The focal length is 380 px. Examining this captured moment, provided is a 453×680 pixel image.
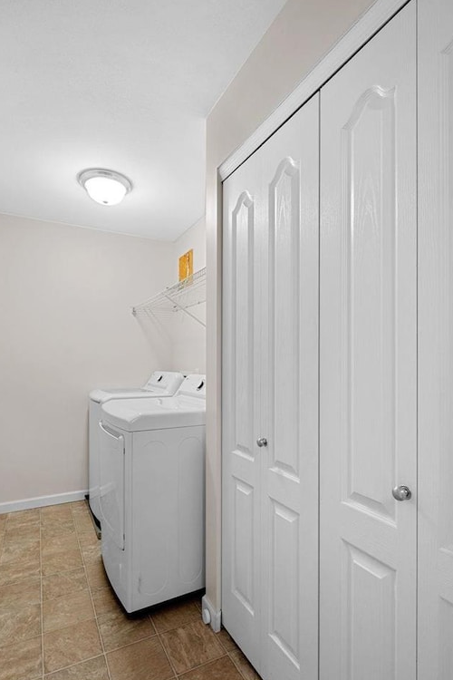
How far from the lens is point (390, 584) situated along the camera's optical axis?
924mm

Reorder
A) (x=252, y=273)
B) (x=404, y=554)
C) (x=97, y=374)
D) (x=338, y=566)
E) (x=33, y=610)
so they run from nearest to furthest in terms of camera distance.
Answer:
(x=404, y=554) < (x=338, y=566) < (x=252, y=273) < (x=33, y=610) < (x=97, y=374)

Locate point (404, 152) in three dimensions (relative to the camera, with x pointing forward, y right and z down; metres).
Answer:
(0.92, 0.41, -0.43)

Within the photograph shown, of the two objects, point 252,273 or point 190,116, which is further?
point 190,116

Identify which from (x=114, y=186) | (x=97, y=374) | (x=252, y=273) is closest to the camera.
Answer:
(x=252, y=273)

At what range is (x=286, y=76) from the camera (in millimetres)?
1347

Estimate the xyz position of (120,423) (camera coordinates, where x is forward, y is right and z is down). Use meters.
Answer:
(1.83, -0.52, 0.41)

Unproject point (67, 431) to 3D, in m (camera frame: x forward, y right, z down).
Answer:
(3.33, -1.43, 0.82)

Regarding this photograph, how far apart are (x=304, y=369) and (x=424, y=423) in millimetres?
426

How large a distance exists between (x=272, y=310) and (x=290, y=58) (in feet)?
2.79

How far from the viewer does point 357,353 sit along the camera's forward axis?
103 centimetres

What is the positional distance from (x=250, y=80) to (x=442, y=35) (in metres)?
0.92

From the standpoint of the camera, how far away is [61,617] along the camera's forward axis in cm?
177

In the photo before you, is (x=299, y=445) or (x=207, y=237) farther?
(x=207, y=237)

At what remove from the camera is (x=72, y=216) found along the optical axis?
130 inches

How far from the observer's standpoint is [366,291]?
101cm

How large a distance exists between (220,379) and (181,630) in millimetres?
1168

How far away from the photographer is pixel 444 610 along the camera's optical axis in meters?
0.80

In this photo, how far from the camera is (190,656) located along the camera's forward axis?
1538 mm

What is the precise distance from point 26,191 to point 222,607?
299 cm

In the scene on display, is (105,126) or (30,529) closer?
(105,126)

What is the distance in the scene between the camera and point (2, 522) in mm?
2842

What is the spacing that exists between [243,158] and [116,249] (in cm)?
234
